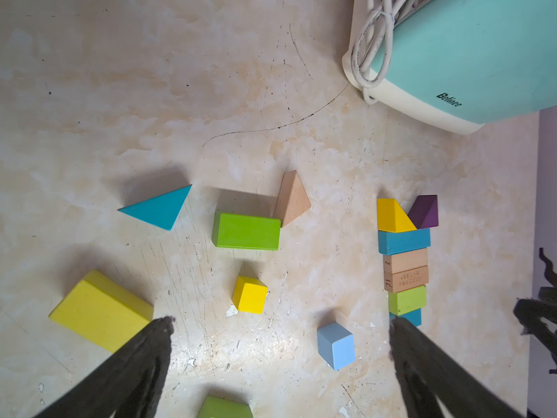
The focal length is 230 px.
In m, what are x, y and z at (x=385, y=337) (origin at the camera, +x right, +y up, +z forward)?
(0.149, -0.168, 0.335)

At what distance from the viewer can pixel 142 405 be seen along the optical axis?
0.08m

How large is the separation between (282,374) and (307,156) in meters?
0.23

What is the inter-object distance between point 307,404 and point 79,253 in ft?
0.93

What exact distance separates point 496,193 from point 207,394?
0.58m

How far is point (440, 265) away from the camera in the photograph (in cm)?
38.6

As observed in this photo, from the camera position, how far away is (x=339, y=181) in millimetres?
297

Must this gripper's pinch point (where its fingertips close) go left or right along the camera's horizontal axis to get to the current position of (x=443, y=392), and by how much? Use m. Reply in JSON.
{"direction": "right", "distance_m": 0.048}

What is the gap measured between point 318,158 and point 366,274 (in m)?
0.16

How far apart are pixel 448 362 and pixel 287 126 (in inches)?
9.30

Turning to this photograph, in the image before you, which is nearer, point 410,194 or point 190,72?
point 190,72

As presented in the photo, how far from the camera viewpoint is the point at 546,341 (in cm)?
18.8

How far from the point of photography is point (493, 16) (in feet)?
0.60

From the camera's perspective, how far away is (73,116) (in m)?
0.18

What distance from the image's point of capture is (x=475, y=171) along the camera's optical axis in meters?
0.43

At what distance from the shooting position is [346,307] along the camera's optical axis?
305 millimetres

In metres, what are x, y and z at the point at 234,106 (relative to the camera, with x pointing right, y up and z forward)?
(-0.046, 0.100, 0.237)

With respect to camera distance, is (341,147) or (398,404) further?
(398,404)

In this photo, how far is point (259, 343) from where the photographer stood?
0.837ft

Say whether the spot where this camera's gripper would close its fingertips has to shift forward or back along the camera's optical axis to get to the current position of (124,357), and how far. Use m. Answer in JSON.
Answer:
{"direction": "back", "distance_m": 0.023}

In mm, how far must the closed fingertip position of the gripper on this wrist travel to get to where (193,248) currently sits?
151

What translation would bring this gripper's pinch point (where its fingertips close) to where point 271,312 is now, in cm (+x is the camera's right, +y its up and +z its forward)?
(-0.7, -5.9, 16.3)

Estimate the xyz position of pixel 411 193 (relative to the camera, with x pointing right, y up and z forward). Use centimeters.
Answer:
(20.0, 2.2, 35.4)

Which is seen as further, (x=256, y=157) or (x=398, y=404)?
(x=398, y=404)

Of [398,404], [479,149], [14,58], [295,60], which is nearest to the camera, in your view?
[14,58]

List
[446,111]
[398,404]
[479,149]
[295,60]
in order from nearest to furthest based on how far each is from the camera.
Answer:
[295,60], [446,111], [398,404], [479,149]

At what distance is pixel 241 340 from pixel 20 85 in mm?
275
